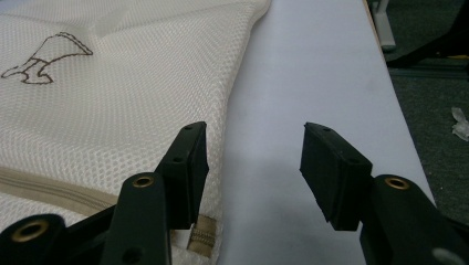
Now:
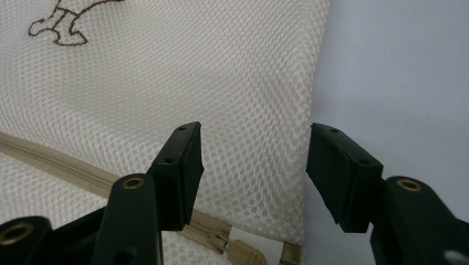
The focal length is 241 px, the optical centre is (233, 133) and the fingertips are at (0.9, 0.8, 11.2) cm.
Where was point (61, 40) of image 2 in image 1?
[28, 80]
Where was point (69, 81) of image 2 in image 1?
[27, 108]
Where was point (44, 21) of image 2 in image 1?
[17, 67]
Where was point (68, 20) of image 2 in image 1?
[38, 66]
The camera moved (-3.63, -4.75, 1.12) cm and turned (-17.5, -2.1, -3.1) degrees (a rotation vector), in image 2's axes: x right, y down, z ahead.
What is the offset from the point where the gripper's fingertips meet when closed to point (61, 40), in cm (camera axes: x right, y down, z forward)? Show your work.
In image 1: (28, 80)
Lens distortion: small
Corrected for the turn = (28, 80) rotated by (17.5, 2.1, 3.1) degrees = (23, -15)
Disparity in y = -15 - 40 = -55 px
Pixels from centre = -15 - 133 = -148 px
Depth = (focal length * move down - pixels from centre * move ahead) / disparity = (241 * (-4.75) - (-148) * 1.12) / (-55) = (-1144.75 - (-165.76)) / (-55) = -978.99 / (-55) = 17.8 cm
Right of the camera ~ -12.9 cm
Down from the camera ~ -6.9 cm
From the fingertips = (right, down, depth) - fingertips = (-12.9, -6.9, 17.8) - (0.9, 0.8, 11.2) = (-13.8, -7.7, 6.6) cm
Would the fingertips close on that exact spot? no
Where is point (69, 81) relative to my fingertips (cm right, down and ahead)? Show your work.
In image 1: (27, 108)
Lens distortion: small
Corrected for the turn = (27, 108) rotated by (17.5, 2.1, 3.1) degrees = (28, 19)
Disparity in y = 19 - 81 = -62 px
Pixels from centre = 19 - 133 = -114 px
Depth = (focal length * move down - pixels from centre * move ahead) / disparity = (241 * (-4.75) - (-114) * 1.12) / (-62) = (-1144.75 - (-127.68)) / (-62) = -1017.07 / (-62) = 16.4 cm
Right of the camera = (x - centre x) * depth / focal length = (69 - 233) * 16.4 / 241 = -11.2 cm
Down from the camera = (y - centre y) * depth / focal length = (81 - 133) * 16.4 / 241 = -3.5 cm
From the fingertips = (right, down, depth) - fingertips = (-11.2, -3.5, 16.4) - (0.9, 0.8, 11.2) = (-12.1, -4.3, 5.2) cm
Would the fingertips close on that exact spot? no
